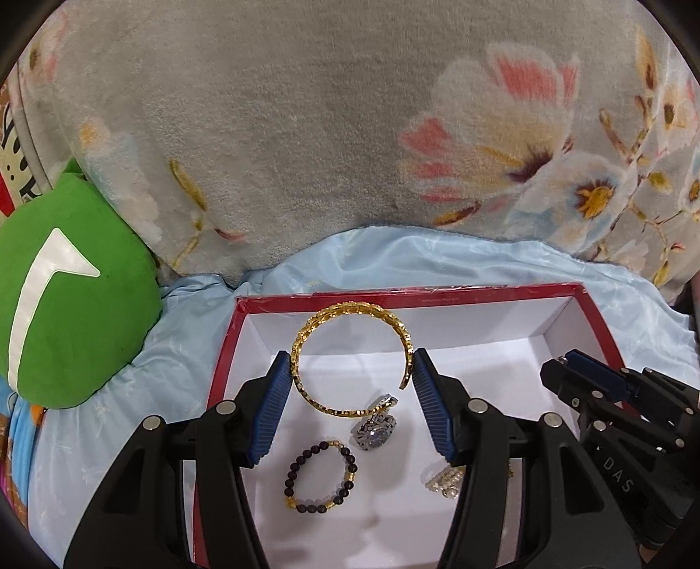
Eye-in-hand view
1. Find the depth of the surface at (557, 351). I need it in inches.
Maybe 9.0 in.
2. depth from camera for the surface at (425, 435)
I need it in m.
Approximately 0.202 m.
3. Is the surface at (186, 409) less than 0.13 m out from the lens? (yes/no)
No
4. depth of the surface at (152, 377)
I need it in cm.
The surface at (152, 377) sits about 24.0 cm away.
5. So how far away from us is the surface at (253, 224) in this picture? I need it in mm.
The depth is 282 mm.
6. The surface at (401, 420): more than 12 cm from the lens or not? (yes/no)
Yes
